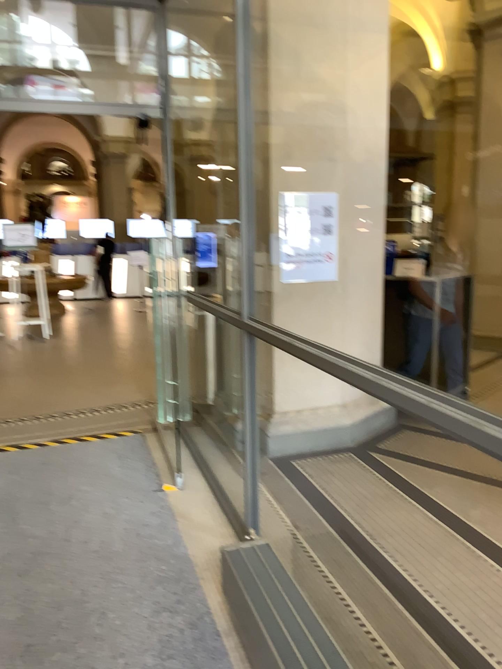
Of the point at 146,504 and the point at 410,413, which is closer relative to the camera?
the point at 410,413

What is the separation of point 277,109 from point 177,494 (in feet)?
8.37

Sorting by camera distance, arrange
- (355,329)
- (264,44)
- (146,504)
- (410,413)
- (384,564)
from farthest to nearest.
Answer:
(355,329)
(264,44)
(146,504)
(384,564)
(410,413)

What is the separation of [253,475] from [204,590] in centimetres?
55

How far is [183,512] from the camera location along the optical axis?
3.09 meters

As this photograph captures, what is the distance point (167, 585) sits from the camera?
244 cm

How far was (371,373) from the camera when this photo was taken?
146cm

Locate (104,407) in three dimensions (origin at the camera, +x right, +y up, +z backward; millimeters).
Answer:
(-1290, -658, -4863)

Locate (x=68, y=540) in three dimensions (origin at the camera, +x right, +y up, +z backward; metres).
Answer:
(-0.93, -1.06, -2.82)

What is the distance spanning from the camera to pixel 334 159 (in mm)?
3850

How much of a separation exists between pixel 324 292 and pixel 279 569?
228 cm

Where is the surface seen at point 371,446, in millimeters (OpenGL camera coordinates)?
(872, -837, -4066)

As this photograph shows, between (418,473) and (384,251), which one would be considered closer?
(418,473)

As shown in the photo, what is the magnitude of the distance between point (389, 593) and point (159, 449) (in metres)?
1.96

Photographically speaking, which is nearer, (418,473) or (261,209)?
(418,473)

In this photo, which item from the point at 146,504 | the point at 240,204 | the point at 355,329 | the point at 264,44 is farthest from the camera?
the point at 355,329

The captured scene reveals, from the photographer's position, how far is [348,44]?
3.77 meters

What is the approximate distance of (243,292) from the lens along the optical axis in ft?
8.54

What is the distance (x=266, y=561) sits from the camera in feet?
6.78

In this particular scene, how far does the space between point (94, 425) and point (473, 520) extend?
295 cm

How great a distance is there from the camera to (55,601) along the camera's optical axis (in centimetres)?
235

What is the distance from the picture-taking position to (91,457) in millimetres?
3916

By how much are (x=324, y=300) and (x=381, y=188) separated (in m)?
1.11
